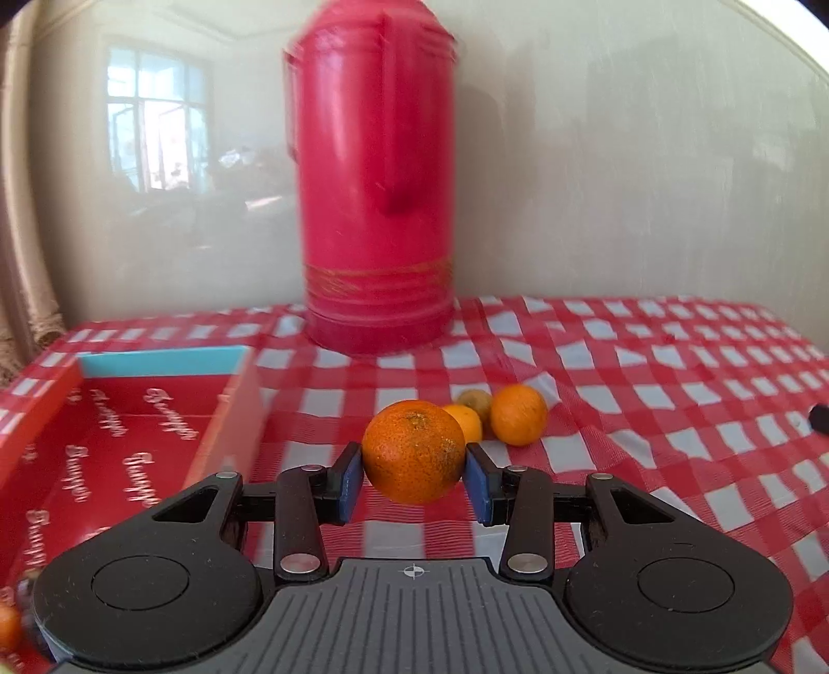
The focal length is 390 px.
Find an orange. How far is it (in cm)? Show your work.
Location: (413, 443)
Endpoints: (413, 400), (413, 504)
Size in pixels = 504 - 400 = 104 px
Physical size ≈ 3.6 cm
Distance from the camera = focal length * physical size / size in pixels = 390 * 3.6 / 104 = 13.5 cm
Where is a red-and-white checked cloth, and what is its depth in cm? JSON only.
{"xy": [689, 398], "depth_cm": 27.7}
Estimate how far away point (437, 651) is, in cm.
4.1
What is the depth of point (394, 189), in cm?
25.9
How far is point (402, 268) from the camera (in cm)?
31.7
